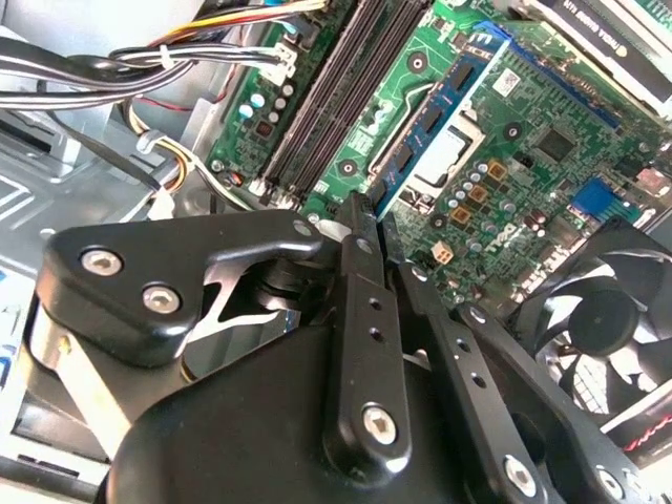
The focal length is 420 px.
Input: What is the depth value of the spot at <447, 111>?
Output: The spot at <447, 111> has a depth from the camera of 0.148 m.
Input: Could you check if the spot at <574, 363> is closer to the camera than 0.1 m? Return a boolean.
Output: false
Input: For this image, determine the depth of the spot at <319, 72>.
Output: In this image, the depth of the spot at <319, 72> is roughly 0.234 m.
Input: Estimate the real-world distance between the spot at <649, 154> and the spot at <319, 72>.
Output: The spot at <319, 72> lies at a distance from the spot at <649, 154> of about 0.211 m.
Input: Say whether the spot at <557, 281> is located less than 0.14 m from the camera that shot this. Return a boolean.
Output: false
